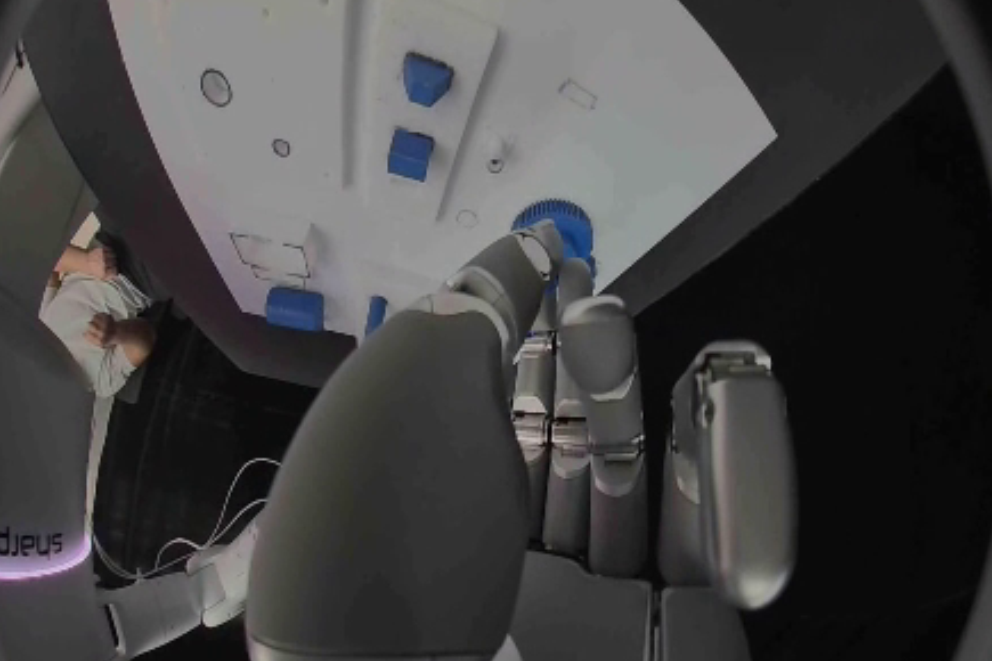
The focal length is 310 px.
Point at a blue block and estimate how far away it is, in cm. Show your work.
Location: (411, 151)
Edge pixels: (404, 177), (415, 132)
Size in pixels = √((415 - 404)² + (177 - 132)²) = 46 px
True size ≈ 2.1 cm
Distance = focal length · true size / size in pixels = 310 · 2.1 / 46 = 14.2 cm
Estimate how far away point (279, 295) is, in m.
0.280
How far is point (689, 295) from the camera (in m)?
0.259
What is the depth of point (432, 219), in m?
0.200
